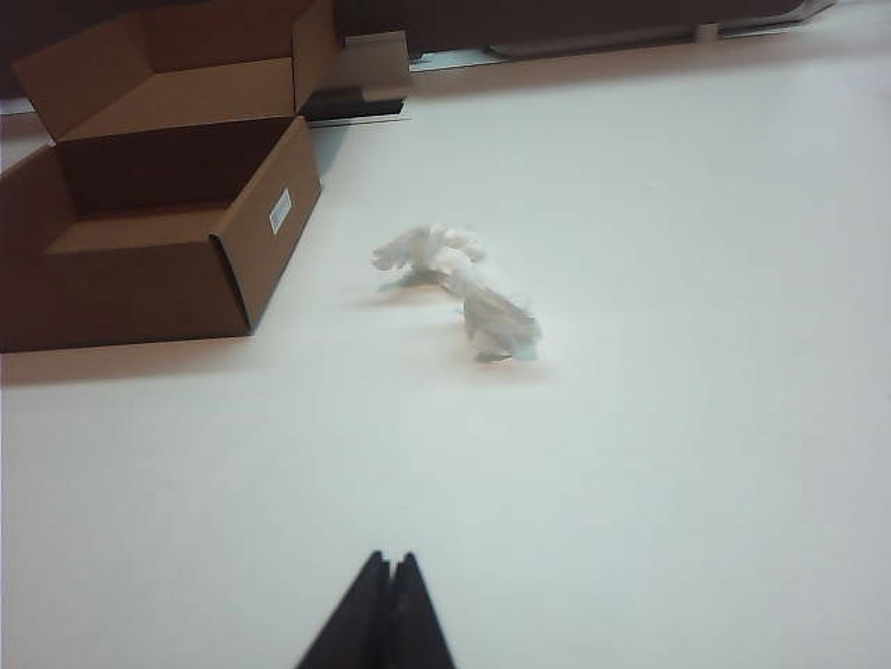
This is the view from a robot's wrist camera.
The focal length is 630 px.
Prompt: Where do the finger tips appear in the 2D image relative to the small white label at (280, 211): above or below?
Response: below

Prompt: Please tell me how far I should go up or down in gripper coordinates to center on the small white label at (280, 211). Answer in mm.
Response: 65 mm down

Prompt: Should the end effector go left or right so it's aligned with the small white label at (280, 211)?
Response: left

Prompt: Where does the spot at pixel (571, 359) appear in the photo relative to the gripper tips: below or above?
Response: above

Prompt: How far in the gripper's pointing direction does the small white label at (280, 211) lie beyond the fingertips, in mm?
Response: 323 mm

